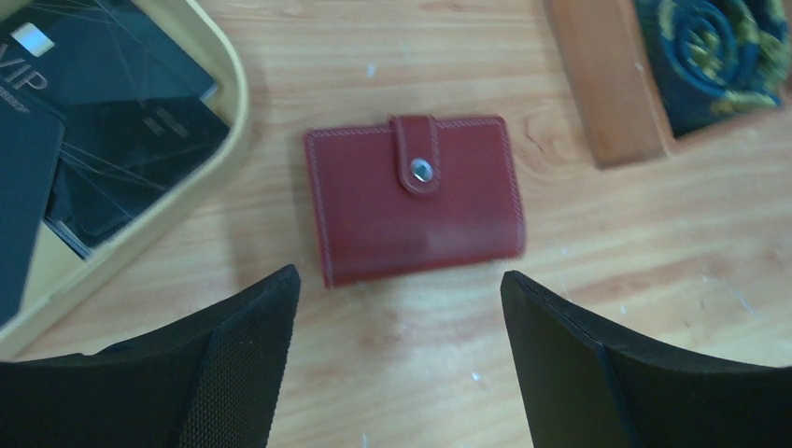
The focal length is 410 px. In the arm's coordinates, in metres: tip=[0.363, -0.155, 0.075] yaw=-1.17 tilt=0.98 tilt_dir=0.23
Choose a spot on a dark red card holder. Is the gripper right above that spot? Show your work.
Dark red card holder: pixel (419, 205)
Spot straight below the gripper: (379, 274)
Offset right in the image ≈ 0.018 m
Offset up in the image ≈ 0.033 m
Image right, in the arm's axes = (cos(yaw), sin(yaw)) = (cos(-1.17), sin(-1.17)) = (0.390, -0.921)
Image up, in the arm's axes = (-sin(yaw), cos(yaw)) = (0.921, 0.390)
Move = offset right × image right + offset up × image up = 0.018 × (0.390, -0.921) + 0.033 × (0.921, 0.390) = (0.037, -0.004) m
Target = tip + move = (0.363, -0.155) + (0.037, -0.004) = (0.400, -0.159) m
Length of the move = √(0.037² + (-0.004)²) = 0.037 m
Lined up (within 0.02 m)? 0.037 ≥ 0.02, so no
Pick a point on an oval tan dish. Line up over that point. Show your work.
Oval tan dish: pixel (56, 287)
Spot straight below the gripper: (379, 274)
Offset right in the image ≈ -0.120 m
Offset up in the image ≈ -0.006 m
Image right, in the arm's axes = (cos(yaw), sin(yaw)) = (cos(-1.17), sin(-1.17)) = (0.390, -0.921)
Image up, in the arm's axes = (-sin(yaw), cos(yaw)) = (0.921, 0.390)
Move = offset right × image right + offset up × image up = -0.120 × (0.390, -0.921) + (-0.006) × (0.921, 0.390) = (-0.052, 0.108) m
Target = tip + move = (0.363, -0.155) + (-0.052, 0.108) = (0.311, -0.047) m
Length of the move = √((-0.052)² + 0.108²) = 0.120 m
Lined up already (within 0.02 m)? 0.120 ≥ 0.02, so no
